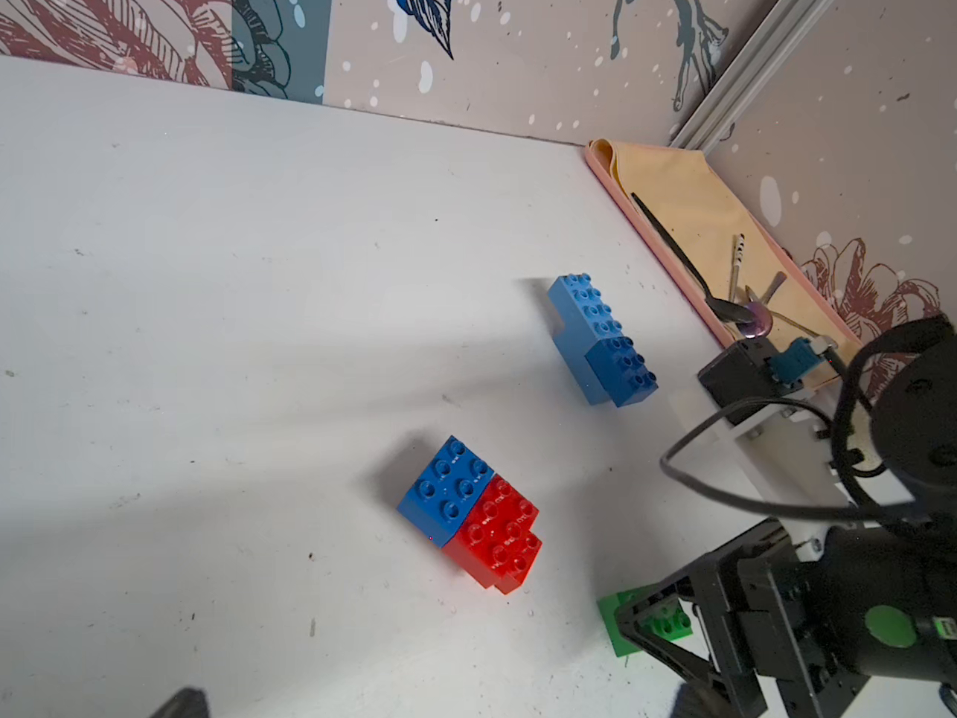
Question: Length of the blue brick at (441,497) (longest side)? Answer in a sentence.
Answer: Taking its longest dimension, the blue brick at (441,497) measures about 5.1 cm.

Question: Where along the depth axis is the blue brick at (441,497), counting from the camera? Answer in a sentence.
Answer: From where the picture was taken, the blue brick at (441,497) is about 26.8 cm away.

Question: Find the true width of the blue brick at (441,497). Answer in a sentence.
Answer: To fit around the blue brick at (441,497), the fingers should spread 3.2 cm.

